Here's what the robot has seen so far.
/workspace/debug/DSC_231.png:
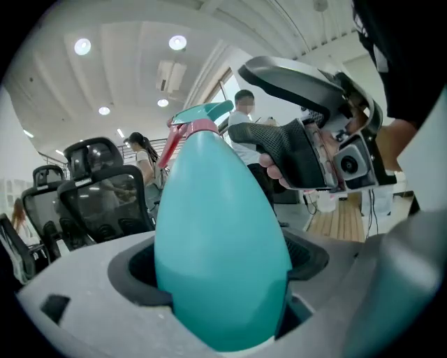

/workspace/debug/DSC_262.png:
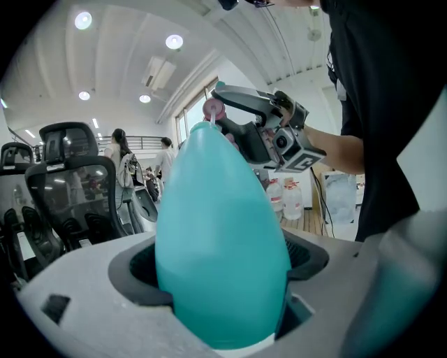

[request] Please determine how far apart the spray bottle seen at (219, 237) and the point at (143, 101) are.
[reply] Just about 6.089 m.
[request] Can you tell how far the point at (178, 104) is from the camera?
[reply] It's about 4.172 m away.
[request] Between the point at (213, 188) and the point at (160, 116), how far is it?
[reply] I'd say 6.565 m.
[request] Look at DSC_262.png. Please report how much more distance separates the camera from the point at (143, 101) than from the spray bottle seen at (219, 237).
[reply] It's 3.383 m farther away.
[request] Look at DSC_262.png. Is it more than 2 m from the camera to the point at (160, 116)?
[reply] yes
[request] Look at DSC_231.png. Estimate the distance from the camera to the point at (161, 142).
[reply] Somewhere near 5.021 m.
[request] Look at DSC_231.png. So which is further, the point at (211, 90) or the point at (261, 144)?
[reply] That's the point at (211, 90).
